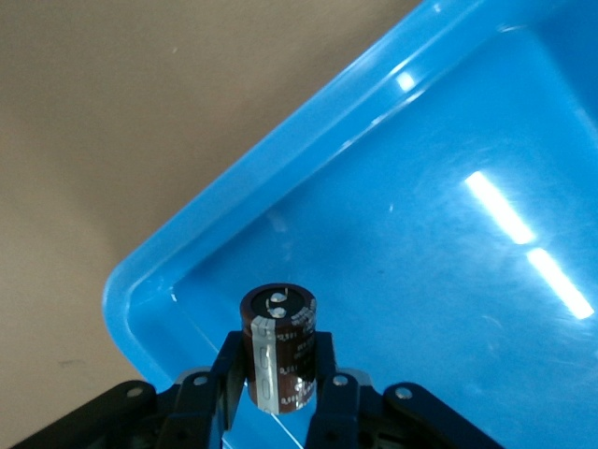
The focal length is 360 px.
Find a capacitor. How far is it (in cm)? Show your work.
Position in the image: (277, 311)
Edges: (277, 283), (277, 413)
Span in the image = 413 - 283 = 130 px
Physical span ~ 5.0 cm
Distance = focal length * physical span / span in the image = 360 * 5.0 / 130 = 13.8 cm
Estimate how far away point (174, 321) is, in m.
0.200
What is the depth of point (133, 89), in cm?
18.0
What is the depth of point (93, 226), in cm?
20.6
